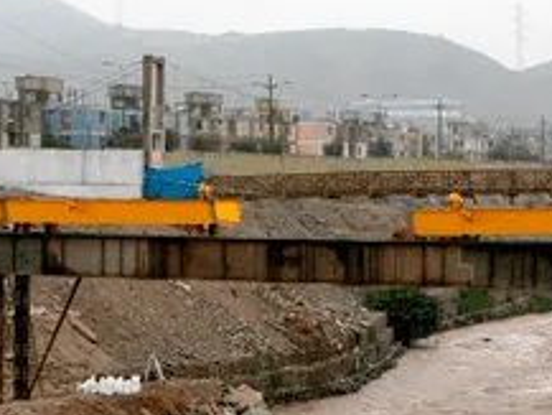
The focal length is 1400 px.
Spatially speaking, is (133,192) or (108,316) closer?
(108,316)

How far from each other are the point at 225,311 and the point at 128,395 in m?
14.2

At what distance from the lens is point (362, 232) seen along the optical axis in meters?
78.3

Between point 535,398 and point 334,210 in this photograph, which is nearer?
point 535,398

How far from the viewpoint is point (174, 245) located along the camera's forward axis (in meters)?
29.7

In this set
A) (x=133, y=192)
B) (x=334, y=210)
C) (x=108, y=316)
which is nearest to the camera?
(x=108, y=316)

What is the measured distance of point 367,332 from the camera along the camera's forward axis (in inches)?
2035

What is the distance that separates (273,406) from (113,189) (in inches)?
1055

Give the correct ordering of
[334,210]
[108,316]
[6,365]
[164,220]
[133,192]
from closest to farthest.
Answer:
[164,220] < [6,365] < [108,316] < [133,192] < [334,210]

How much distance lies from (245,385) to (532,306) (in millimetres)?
33341

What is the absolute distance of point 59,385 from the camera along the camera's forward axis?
1410 inches

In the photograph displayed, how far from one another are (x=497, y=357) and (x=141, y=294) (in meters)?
16.0

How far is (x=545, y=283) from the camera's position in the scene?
88.1 feet

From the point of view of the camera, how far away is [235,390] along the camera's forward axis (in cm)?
3917

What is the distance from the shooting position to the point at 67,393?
3419cm

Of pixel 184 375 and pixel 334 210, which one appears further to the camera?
pixel 334 210

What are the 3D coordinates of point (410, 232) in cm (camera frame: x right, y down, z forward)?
(273, 51, 2857)

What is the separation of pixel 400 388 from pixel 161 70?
32039mm

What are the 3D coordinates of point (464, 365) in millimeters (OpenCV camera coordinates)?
(6932, 5793, 52302)

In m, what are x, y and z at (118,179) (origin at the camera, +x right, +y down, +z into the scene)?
(-7.55, -1.34, 66.90)

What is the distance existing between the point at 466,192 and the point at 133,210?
44.4 m

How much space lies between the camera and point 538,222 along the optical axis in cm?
2764

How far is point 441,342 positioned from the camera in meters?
58.8
